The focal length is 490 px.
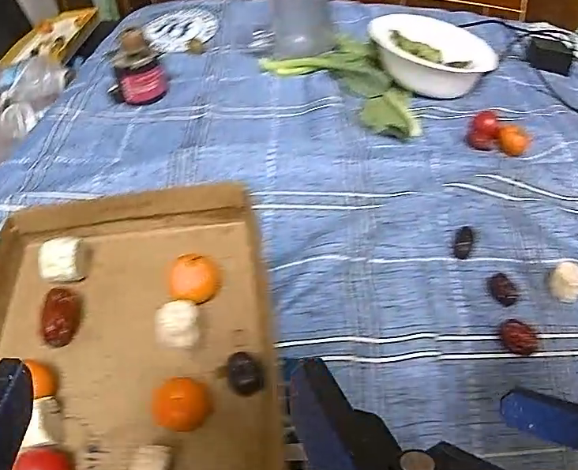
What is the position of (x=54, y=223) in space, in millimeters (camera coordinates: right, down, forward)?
(-193, -10, 368)

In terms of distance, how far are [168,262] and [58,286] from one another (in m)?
0.09

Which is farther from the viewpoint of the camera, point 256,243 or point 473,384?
point 256,243

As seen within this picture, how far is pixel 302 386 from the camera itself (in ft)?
0.35

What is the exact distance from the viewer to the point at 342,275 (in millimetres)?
361

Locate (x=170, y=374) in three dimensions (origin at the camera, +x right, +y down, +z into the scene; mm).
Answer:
(-75, 91, 300)

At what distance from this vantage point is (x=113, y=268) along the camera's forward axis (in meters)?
0.36

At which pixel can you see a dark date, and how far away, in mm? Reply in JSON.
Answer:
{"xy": [245, 372], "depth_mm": 283}

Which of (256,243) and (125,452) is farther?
(256,243)

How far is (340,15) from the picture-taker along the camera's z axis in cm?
66.7

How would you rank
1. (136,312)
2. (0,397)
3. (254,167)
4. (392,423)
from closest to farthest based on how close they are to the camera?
1. (0,397)
2. (392,423)
3. (136,312)
4. (254,167)

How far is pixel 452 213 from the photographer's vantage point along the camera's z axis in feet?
1.32

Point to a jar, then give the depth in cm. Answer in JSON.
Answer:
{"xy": [138, 77], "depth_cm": 50.2}

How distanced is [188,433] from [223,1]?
0.66 m

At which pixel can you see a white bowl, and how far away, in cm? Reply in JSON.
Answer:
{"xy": [433, 66], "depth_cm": 46.4}

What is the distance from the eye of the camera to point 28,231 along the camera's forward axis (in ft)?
1.21

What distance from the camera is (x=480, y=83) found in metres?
0.55

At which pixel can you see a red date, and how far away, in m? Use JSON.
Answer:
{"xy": [59, 314], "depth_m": 0.303}

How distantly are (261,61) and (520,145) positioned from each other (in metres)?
0.32

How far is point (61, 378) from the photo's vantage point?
0.955ft

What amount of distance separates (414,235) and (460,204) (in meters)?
0.06
